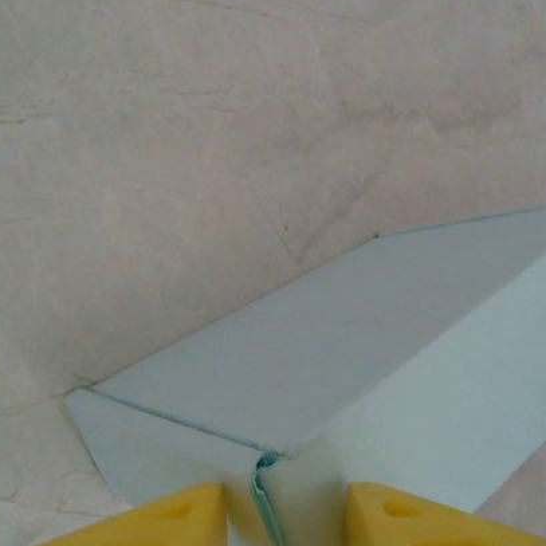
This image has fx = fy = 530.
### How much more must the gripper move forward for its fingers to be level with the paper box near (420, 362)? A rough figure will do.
Approx. 0.02 m.

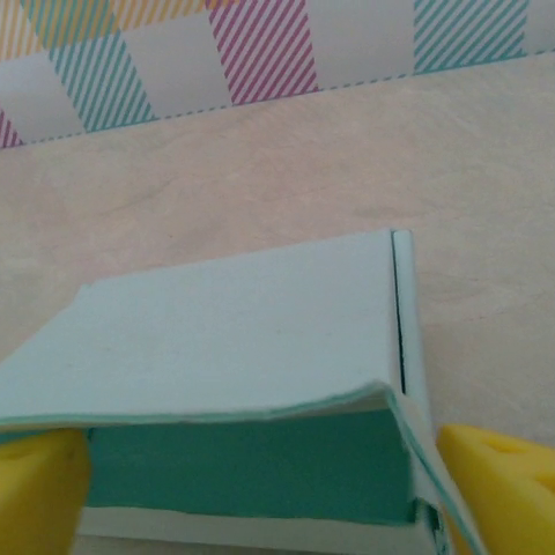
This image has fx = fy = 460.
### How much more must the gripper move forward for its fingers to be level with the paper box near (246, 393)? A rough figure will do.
Approx. 0.01 m.

